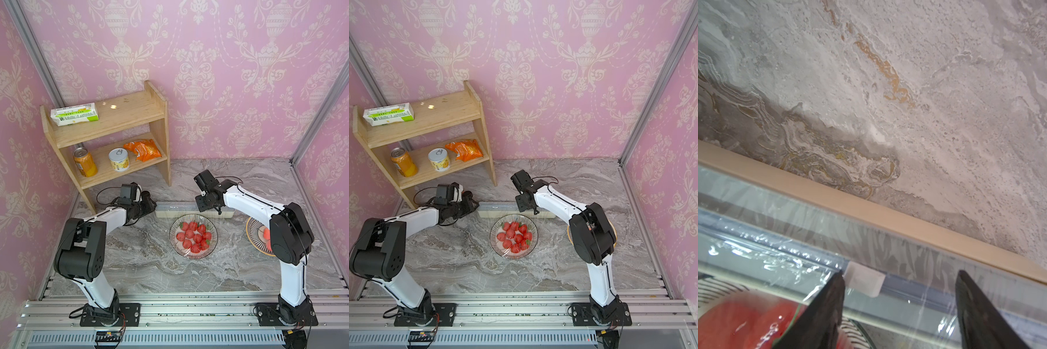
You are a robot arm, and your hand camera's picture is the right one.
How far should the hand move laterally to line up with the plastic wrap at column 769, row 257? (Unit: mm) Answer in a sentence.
To line the gripper up with the plastic wrap at column 769, row 257, it needs to move 67 millimetres left.

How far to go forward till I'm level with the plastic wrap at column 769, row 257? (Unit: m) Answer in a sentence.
Along where the gripper points, the separation between its tips and the plastic wrap at column 769, row 257 is 0.009 metres.

